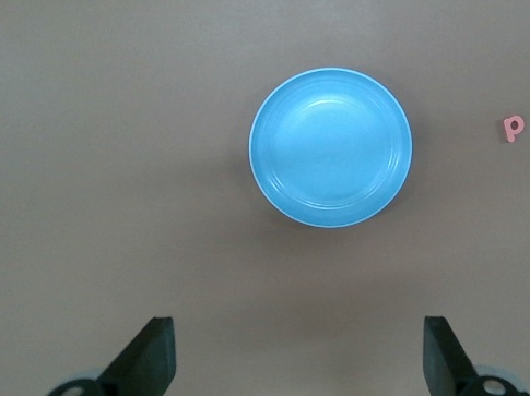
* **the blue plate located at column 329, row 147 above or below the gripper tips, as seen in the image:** above
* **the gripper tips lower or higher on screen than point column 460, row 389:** higher
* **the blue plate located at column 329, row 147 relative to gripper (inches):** 1 to the right, 2 up and 15 forward
